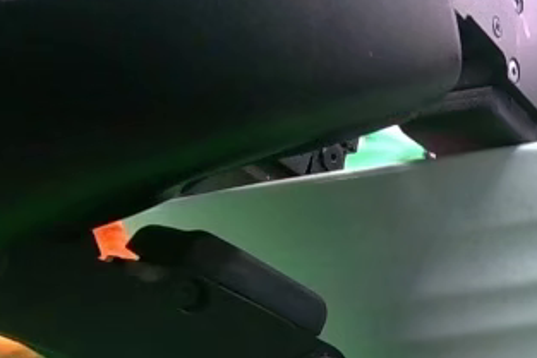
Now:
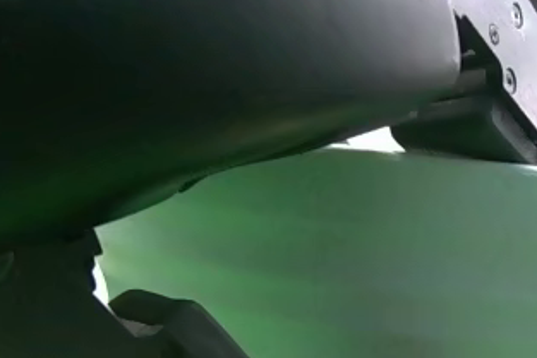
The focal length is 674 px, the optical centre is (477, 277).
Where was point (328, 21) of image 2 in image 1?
on the gripper
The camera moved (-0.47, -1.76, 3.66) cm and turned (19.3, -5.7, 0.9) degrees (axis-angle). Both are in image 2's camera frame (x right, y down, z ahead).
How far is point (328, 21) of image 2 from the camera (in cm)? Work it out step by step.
Match in image 1: it moves with the camera, so can't triangulate
Depth by eye ≈ 5.8 cm
